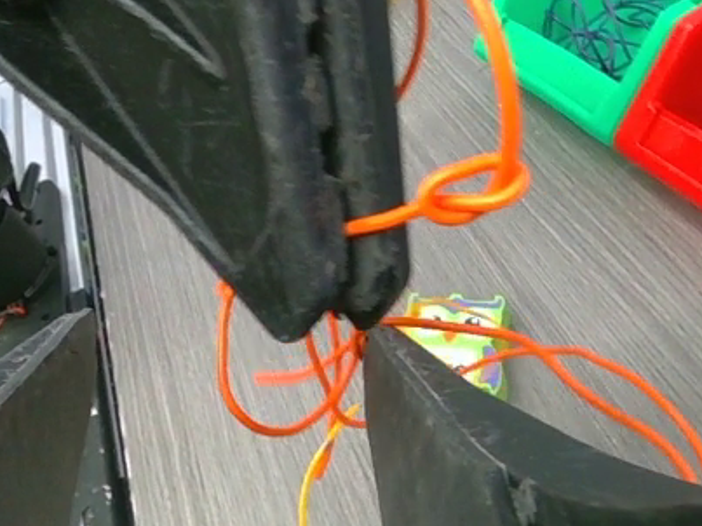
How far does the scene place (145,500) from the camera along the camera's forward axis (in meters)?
0.385

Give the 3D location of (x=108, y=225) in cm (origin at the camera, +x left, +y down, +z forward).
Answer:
(17.8, -2.7, 53.4)

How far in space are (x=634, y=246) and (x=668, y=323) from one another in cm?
4.7

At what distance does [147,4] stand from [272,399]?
32.5 cm

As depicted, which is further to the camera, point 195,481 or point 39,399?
point 195,481

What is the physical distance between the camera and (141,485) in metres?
0.392

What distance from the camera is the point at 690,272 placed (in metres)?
0.381

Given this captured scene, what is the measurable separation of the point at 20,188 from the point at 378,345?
505 millimetres

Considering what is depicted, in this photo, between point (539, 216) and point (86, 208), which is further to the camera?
point (86, 208)

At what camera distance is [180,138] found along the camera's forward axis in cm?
10.4

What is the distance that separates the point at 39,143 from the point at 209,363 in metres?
0.321

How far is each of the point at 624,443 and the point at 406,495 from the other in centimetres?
25.6

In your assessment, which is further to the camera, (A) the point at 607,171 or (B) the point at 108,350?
(B) the point at 108,350

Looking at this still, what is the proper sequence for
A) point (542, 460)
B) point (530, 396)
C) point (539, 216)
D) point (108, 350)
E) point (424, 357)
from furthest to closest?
point (108, 350)
point (539, 216)
point (530, 396)
point (424, 357)
point (542, 460)

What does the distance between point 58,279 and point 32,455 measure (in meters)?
0.430

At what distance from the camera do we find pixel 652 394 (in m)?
0.349

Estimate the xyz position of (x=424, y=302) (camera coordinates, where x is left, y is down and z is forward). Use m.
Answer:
(-0.035, 0.020, 0.395)

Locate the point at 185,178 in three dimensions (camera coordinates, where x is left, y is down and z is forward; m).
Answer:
(0.024, -0.012, 0.106)

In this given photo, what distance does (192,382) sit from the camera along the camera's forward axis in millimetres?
425

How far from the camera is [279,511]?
0.363 m

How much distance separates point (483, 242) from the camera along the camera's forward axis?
0.426 m

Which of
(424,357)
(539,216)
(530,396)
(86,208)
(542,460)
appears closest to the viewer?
(542,460)

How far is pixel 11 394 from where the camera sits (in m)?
0.094
